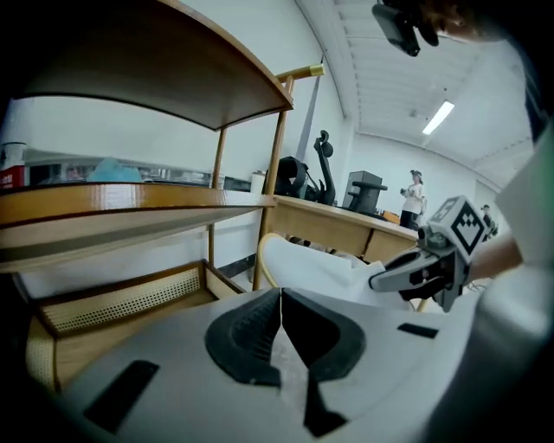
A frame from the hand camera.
what's the gap in depth from the surface at 266,296 to the surface at 162,273
Tell me briefly.
Roughly 237 mm.

Which lies at the greater depth: the surface at 196,134 or the surface at 281,240? Tell me briefly.
The surface at 196,134 is farther.

Between the surface at 266,296 and the surface at 196,134, how far is it? Tell me briefly.
Around 672 mm.

The surface at 368,236 and the surface at 187,177: which one is nearer to the camera? Tell me briefly.
Looks like the surface at 368,236.

Please tell me the depth of the surface at 228,250 as seen from the camera. Tell me briefly.
It's 584 mm away.

